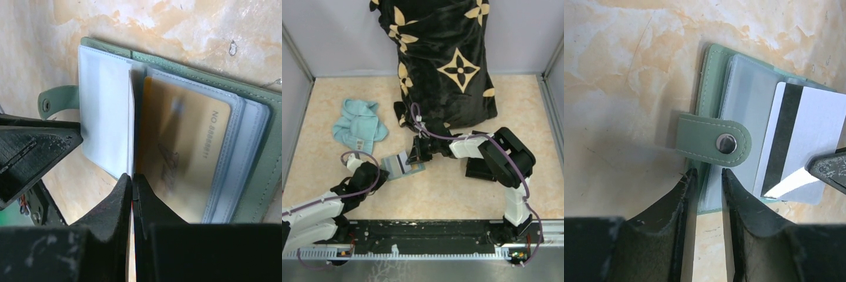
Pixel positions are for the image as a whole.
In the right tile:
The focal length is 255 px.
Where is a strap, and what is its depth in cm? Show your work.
Position in the image: (714, 140)
Opposite edges: (709, 163), (716, 118)
Span in pixels = √((716 − 709)² + (163 − 118)²) = 46 px
True span ≈ 2.2 cm
Depth = focal length × true span ÷ span in pixels = 255 × 2.2 ÷ 46 = 12.2 cm
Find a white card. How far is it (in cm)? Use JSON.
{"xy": [814, 123], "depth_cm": 18.3}
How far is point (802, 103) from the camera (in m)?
0.179
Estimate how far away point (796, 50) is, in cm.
20.0
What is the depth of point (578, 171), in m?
0.115
